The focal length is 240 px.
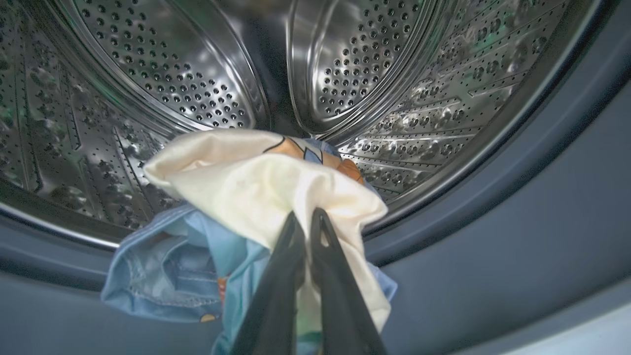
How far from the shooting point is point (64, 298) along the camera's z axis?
12.8 centimetres

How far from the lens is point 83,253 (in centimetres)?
14.7

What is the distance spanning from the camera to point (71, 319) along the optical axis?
0.124 meters

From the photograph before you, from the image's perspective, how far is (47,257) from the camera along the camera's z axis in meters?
0.134

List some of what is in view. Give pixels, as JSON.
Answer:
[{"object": "grey gasket", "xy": [518, 222]}, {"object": "steel drum", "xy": [197, 74]}, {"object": "clothes", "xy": [247, 183]}]
